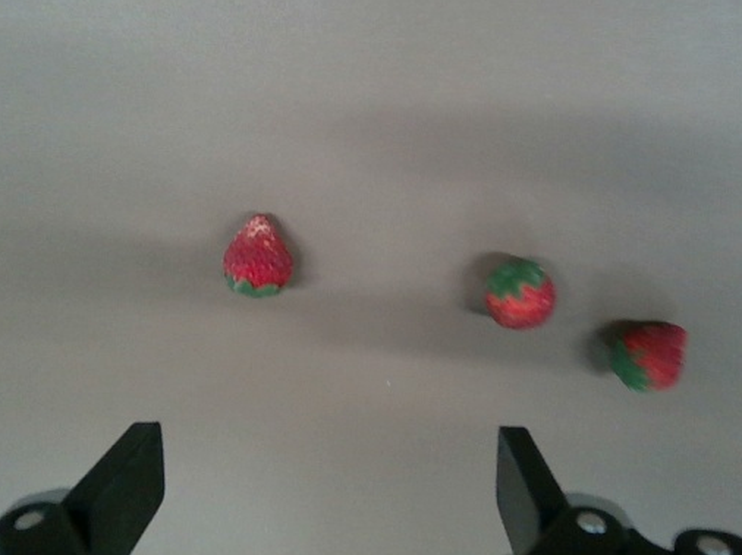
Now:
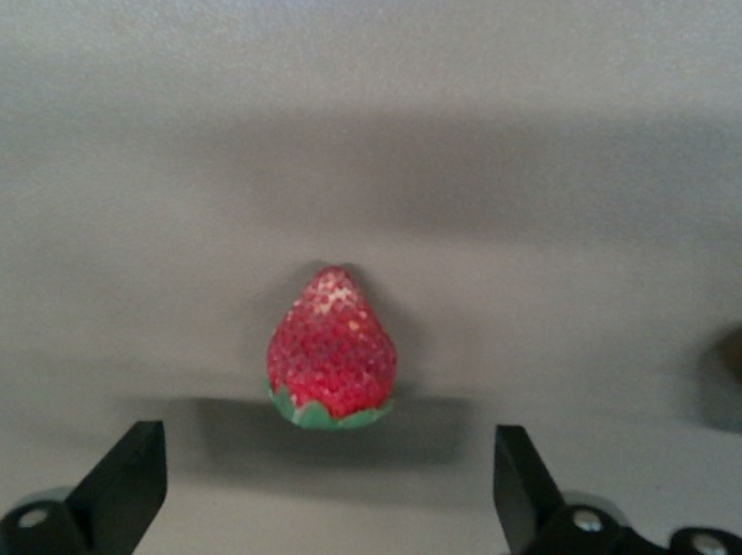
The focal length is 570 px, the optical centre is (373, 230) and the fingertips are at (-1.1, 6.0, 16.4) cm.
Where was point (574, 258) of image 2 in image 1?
[393, 214]
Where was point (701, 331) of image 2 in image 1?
[462, 256]
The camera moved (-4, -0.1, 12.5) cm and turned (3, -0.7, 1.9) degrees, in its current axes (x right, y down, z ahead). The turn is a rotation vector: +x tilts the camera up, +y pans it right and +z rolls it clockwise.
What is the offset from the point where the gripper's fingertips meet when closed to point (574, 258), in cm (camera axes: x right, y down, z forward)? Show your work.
Match in image 1: (393, 214)
Lens distortion: small
Without the rotation = (393, 214) rotated by (-3, 0.7, -1.9) degrees = (400, 243)
Disparity in x = 400 - 574 = -174 px
Pixels from centre = 400 - 373 = 27 px
Depth = (focal length × move right - pixels from centre × move ahead) / disparity = (570 × (-4) - 27 × 12.5) / (-174) = (-2280 - 337.5) / (-174) = -2617.5 / (-174) = 15.0 cm
Right of the camera = (x - centre x) × depth / focal length = (574 - 373) × 15.0 / 570 = 5.3 cm
Down from the camera = (y - centre y) × depth / focal length = (258 - 230) × 15.0 / 570 = 0.7 cm
From the fingertips = (right, down, depth) - fingertips = (5.3, 0.7, 15.0) - (-1.1, 6.0, 16.4) = (6.4, -5.3, -1.4) cm
Would closing now pinch that exact spot? no
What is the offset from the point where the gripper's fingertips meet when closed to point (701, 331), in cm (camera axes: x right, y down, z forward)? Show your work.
Match in image 1: (462, 256)
Lens distortion: small
Without the rotation = (462, 256) rotated by (-3, 0.7, -1.9) degrees = (471, 283)
Disparity in x = 471 - 701 = -230 px
Pixels from centre = 471 - 373 = 98 px
Depth = (focal length × move right - pixels from centre × move ahead) / disparity = (570 × (-4) - 98 × 12.5) / (-230) = (-2280 - 1225) / (-230) = -3505 / (-230) = 15.2 cm
Right of the camera ≈ 8.9 cm
Down from the camera ≈ 2.7 cm
From the fingertips = (right, down, depth) - fingertips = (8.9, 2.7, 15.2) - (-1.1, 6.0, 16.4) = (10.0, -3.3, -1.2) cm
Would closing now pinch that exact spot? no
